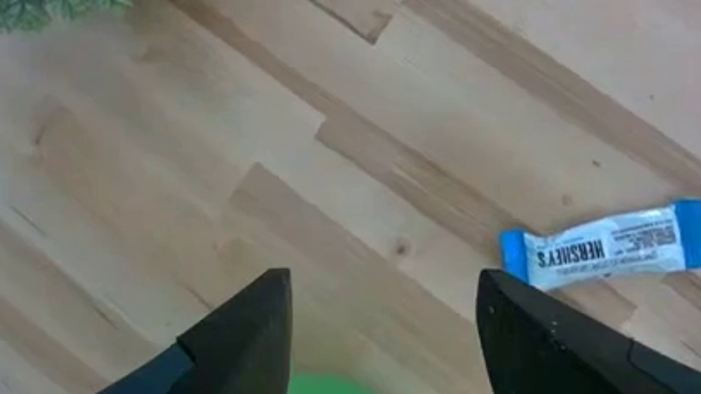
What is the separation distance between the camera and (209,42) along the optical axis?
0.312 m

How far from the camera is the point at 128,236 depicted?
33.9cm

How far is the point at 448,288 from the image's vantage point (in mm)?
298

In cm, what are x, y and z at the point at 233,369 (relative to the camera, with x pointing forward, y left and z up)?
(6.8, 1.4, -2.1)

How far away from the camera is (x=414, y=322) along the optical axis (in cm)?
30.4

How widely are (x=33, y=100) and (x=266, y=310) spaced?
324 millimetres

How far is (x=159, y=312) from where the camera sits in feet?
1.117

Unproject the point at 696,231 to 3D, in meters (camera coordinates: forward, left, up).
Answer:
(0.258, -0.159, -0.016)

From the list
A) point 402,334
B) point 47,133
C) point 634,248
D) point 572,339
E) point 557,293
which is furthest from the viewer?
point 47,133

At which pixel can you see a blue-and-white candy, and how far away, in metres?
(605, 246), 0.265 metres

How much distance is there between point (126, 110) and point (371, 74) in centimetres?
14.7

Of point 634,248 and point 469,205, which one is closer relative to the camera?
point 634,248

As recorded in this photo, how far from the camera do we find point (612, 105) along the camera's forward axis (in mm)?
269

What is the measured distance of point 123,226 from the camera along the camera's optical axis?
0.339 metres

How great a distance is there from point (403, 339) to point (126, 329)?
17.4 cm

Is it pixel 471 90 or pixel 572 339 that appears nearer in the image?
pixel 572 339

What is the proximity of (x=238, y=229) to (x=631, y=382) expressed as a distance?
10.84 inches

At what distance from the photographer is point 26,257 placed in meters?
0.358
